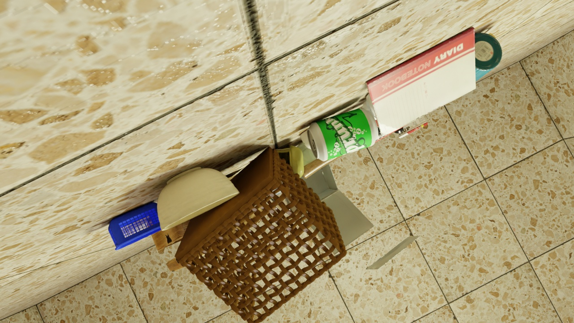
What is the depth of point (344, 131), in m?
0.858
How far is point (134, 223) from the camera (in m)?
0.842
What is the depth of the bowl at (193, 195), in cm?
73.7
